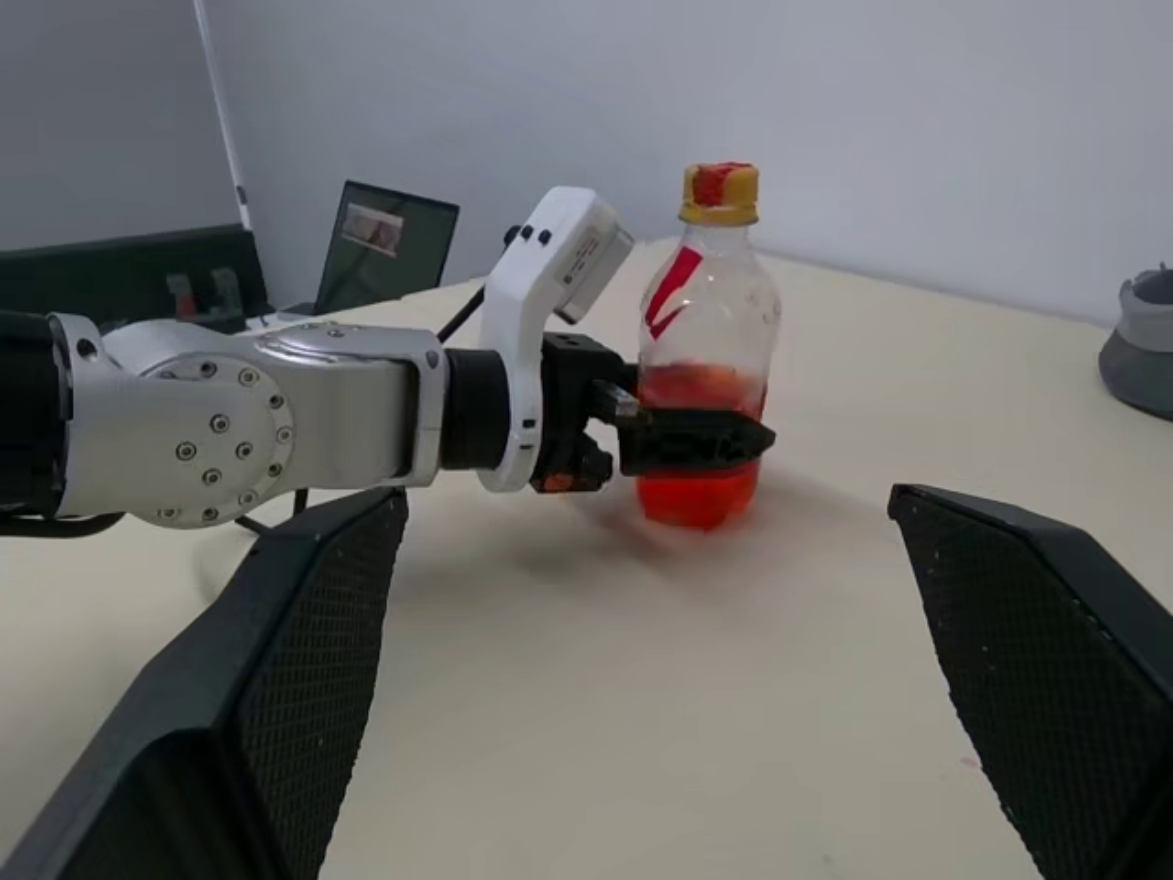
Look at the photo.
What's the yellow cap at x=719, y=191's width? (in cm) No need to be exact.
3 centimeters
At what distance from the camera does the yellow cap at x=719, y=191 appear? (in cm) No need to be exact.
28 centimeters
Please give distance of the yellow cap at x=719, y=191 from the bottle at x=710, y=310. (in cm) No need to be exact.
5 centimeters
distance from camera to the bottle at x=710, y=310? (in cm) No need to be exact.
29 centimeters
